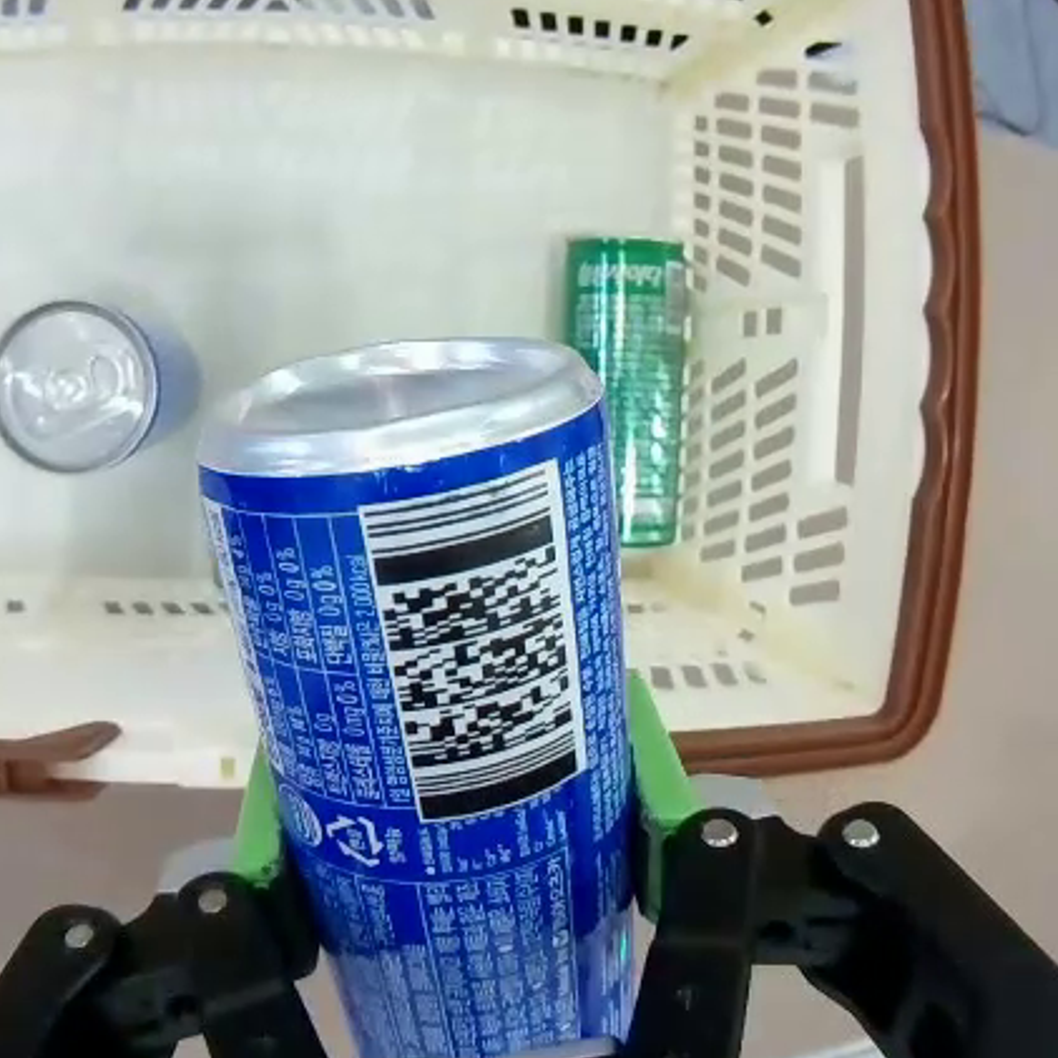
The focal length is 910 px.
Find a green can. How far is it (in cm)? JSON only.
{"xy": [632, 385], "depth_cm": 35.8}
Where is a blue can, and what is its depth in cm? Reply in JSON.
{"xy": [441, 704], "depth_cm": 9.8}
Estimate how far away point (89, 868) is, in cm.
40.9
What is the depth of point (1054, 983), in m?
0.065
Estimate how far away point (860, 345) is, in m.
0.252
